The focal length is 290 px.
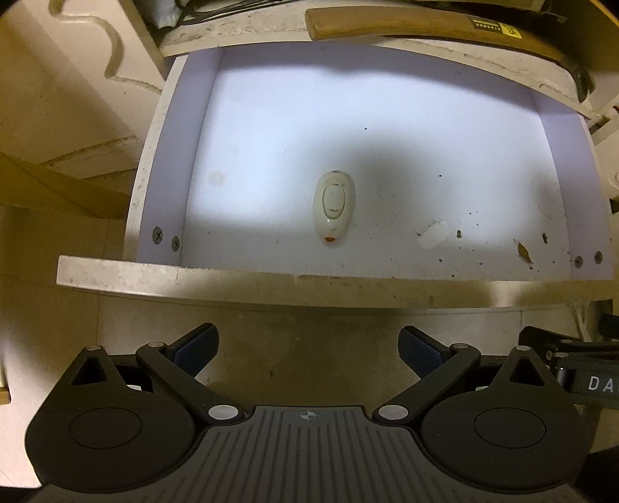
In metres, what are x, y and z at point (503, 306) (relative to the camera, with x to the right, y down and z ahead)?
(0.112, 0.026, 0.135)

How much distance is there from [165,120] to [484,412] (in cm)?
23.6

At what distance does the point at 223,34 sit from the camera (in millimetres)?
167

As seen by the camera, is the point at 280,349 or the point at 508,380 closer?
the point at 508,380

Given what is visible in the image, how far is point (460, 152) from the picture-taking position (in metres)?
0.238

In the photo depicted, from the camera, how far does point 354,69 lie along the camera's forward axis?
255mm

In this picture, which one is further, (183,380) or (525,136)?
(525,136)

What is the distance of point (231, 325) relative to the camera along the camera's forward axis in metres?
0.224

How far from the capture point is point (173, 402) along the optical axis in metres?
0.060

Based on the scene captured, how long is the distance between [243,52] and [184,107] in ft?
0.425

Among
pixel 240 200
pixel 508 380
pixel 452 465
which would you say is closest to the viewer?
pixel 452 465

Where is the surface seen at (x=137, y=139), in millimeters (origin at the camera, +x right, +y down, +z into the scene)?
(-203, -144, 279)

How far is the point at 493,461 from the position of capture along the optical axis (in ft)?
0.123

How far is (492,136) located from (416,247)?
0.164 m

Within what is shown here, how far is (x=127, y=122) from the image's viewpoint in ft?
0.761

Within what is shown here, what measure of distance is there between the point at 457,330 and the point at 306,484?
0.219 m

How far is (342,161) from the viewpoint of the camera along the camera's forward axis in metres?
0.238

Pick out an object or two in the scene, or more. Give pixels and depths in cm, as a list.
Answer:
- small cream oval remote [334,204]: 20.9 cm
- wooden-handled hammer [425,25]: 14.6 cm
- paper scrap [435,234]: 22.7 cm
- open white drawer [387,115]: 24.5 cm
